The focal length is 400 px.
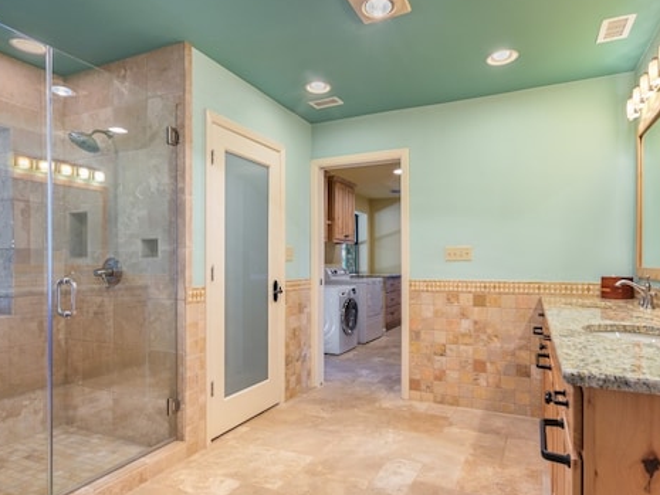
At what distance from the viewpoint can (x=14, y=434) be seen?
2485 millimetres

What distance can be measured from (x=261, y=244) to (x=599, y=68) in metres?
2.55

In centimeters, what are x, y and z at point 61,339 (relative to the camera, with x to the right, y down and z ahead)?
(-166, 58, 256)

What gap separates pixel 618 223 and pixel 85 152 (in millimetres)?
3506

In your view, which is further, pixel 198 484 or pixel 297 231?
pixel 297 231

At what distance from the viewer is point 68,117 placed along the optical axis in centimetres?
267

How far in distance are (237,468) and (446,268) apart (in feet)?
6.54

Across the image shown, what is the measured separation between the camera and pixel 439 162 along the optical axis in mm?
3186

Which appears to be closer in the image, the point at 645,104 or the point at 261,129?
the point at 645,104

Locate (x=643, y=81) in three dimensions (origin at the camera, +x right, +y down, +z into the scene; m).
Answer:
(1.72, -0.91, 2.18)

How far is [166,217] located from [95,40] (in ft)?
3.41

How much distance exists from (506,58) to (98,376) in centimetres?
325

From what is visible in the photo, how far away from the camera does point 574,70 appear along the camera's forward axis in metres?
2.60

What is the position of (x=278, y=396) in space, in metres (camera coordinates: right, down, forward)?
(-0.39, 1.16, 3.13)

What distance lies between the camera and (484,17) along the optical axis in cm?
204

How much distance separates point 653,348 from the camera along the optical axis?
1.07 meters

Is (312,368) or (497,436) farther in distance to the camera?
(312,368)

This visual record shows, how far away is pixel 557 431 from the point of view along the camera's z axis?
52.2 inches

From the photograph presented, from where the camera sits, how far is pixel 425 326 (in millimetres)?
3167

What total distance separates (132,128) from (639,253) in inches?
128

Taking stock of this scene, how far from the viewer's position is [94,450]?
2.33 metres

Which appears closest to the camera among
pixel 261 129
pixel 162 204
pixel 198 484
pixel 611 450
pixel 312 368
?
pixel 611 450

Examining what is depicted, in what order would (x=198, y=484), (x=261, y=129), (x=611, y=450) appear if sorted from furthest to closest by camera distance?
(x=261, y=129) → (x=198, y=484) → (x=611, y=450)
